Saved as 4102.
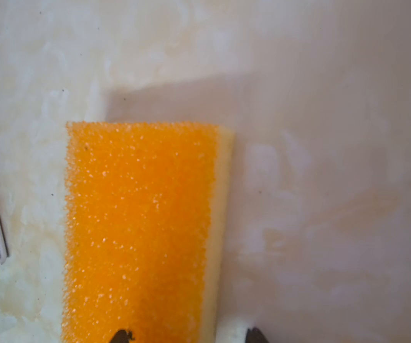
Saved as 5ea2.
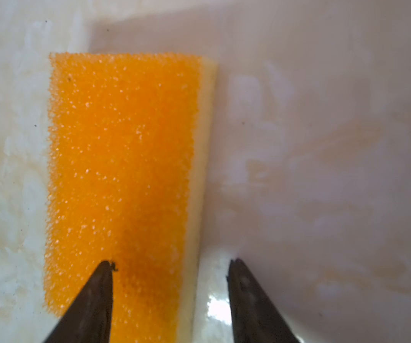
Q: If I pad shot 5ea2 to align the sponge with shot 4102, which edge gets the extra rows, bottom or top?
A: Top
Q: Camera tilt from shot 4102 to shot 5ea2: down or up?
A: Down
